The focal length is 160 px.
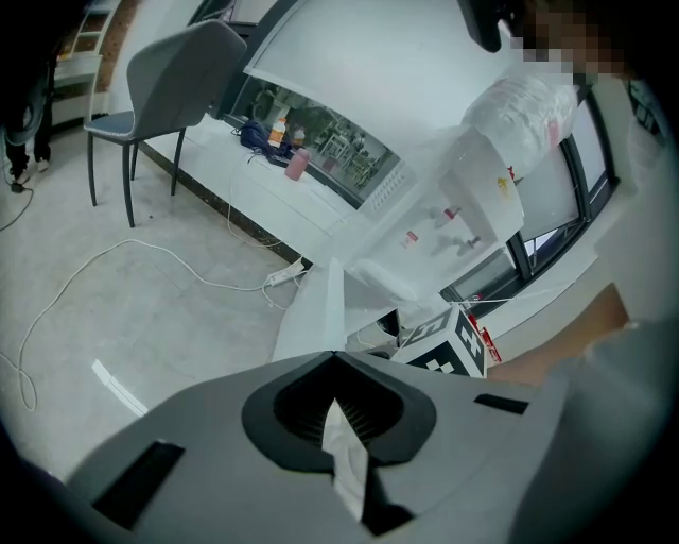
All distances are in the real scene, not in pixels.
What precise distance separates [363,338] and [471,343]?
67.4 centimetres

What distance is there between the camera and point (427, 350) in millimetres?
109

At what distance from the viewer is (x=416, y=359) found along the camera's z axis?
0.371 ft

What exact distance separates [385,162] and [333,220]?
1.808 feet

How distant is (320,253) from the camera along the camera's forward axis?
30.86 inches

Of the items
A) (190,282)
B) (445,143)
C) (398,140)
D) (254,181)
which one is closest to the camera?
(445,143)

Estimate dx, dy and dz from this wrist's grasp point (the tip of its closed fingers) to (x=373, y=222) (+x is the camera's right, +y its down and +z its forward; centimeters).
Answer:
(8.0, -16.9, 25.9)

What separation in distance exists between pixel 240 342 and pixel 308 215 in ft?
1.951

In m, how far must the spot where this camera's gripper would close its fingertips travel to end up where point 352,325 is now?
0.615

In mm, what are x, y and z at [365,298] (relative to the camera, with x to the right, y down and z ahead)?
(101, 97, 561)

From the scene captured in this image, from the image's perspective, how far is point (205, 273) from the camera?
1.834 feet

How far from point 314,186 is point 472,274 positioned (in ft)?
4.905

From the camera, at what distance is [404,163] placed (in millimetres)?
401

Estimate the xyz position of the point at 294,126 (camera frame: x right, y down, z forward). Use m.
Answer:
(-0.280, -0.948, 0.824)

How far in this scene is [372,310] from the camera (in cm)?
60.1

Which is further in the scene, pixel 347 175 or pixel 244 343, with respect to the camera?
pixel 347 175

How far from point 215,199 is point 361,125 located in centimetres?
90.6

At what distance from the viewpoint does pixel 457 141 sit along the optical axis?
0.206m

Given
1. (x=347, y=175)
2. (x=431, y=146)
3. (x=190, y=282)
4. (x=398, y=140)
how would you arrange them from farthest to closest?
(x=347, y=175) → (x=398, y=140) → (x=190, y=282) → (x=431, y=146)

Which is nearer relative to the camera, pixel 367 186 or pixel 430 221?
pixel 430 221

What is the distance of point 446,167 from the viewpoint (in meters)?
0.238

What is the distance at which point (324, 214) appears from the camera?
0.691 m

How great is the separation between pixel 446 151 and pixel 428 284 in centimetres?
35.9

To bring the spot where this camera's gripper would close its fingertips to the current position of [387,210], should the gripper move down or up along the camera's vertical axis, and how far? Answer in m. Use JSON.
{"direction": "up", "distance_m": 0.186}

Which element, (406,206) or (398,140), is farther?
(398,140)

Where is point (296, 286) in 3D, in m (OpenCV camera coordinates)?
(-0.207, 0.079, 0.802)

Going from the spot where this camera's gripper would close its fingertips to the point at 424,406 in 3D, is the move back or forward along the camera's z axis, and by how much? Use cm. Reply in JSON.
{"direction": "back", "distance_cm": 6.8}
